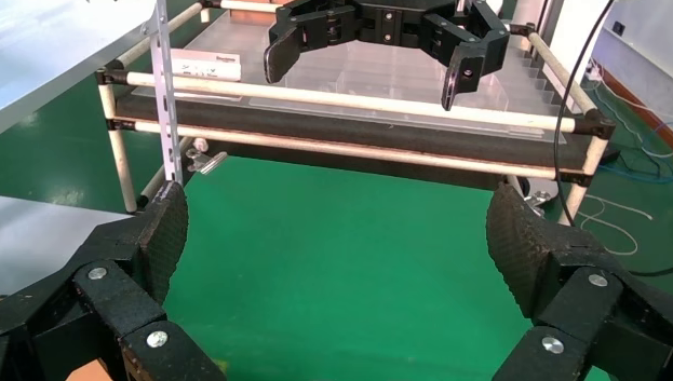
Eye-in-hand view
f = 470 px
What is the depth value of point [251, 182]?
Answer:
773mm
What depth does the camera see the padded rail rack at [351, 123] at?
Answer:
1004mm
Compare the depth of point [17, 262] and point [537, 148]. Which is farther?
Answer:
point [537, 148]
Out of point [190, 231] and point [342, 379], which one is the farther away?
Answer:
point [190, 231]
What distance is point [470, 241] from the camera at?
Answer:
699mm
